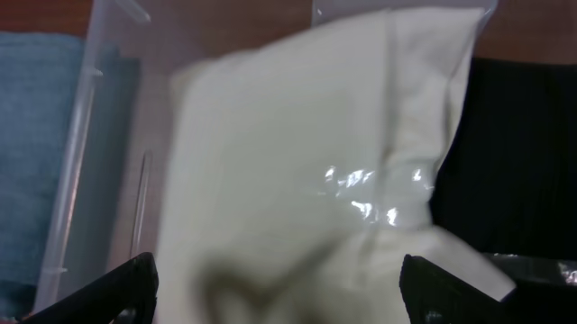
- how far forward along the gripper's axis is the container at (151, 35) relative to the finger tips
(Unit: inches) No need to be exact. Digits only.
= 9
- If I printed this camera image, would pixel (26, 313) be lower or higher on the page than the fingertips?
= lower
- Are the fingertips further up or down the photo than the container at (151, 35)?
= down
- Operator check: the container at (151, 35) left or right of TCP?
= left
